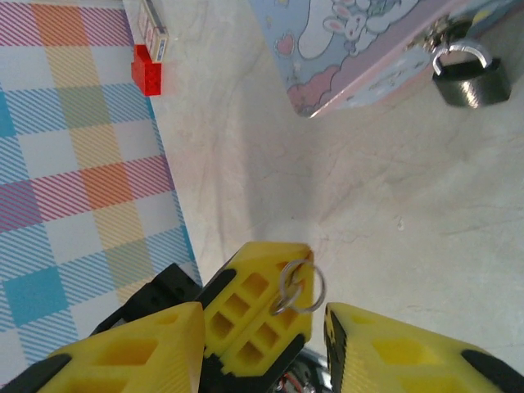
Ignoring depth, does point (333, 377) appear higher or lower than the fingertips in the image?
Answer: lower
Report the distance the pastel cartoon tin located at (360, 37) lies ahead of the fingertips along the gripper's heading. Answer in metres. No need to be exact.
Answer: 0.11 m
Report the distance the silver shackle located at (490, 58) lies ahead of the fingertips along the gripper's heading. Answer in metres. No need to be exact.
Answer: 0.10 m
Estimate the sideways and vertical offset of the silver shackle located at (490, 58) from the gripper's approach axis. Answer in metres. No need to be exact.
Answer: right by 0.11 m / up by 0.06 m
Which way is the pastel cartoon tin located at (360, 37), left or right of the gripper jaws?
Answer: right
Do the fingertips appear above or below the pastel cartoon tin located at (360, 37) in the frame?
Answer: below
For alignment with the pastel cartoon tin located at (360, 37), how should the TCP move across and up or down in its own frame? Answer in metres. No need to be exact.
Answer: right by 0.05 m / up by 0.07 m
